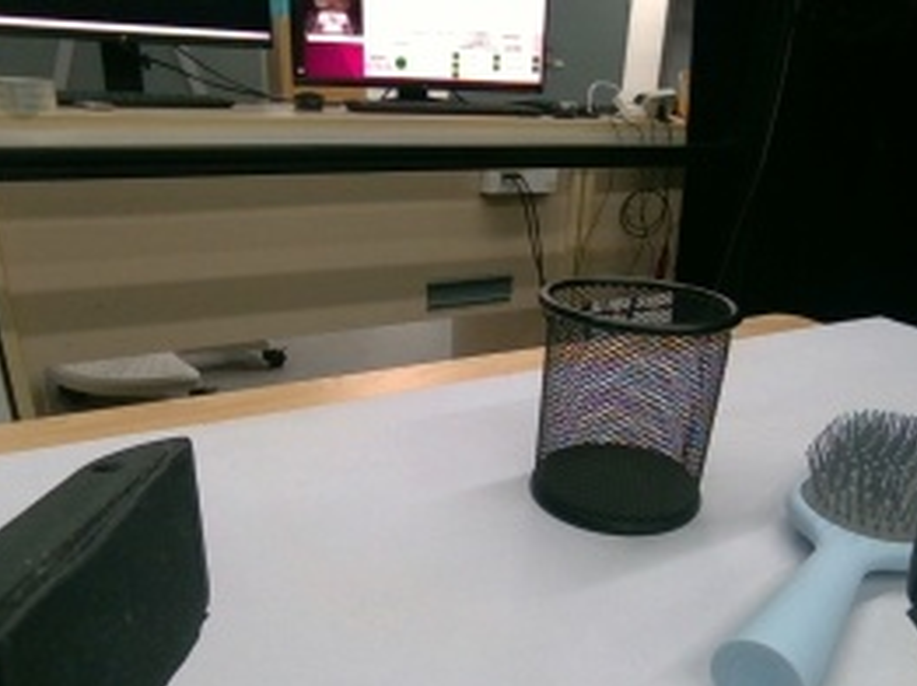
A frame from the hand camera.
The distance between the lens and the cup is 322 mm.
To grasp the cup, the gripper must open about 77 mm.
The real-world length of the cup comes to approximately 125 mm.
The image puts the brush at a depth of 286 mm.
